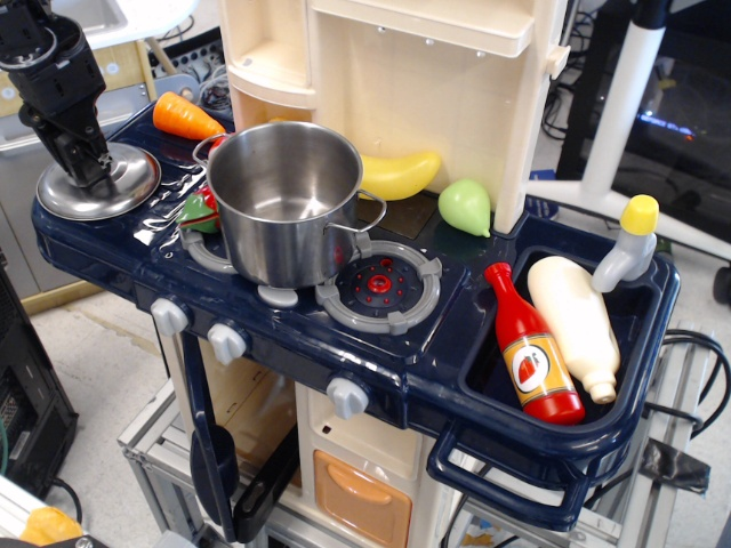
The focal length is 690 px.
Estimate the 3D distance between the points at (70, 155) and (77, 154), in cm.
0.5
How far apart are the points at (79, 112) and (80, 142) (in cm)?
2.0
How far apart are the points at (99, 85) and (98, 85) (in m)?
0.001
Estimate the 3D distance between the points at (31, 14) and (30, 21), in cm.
0.5
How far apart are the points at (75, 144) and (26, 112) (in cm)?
5.3
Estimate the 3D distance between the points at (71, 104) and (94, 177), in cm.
6.0
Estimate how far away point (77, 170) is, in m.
0.491
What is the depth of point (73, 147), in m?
0.474
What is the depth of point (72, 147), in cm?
47.3
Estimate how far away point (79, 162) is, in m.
0.485
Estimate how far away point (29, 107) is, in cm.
49.4
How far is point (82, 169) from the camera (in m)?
0.491
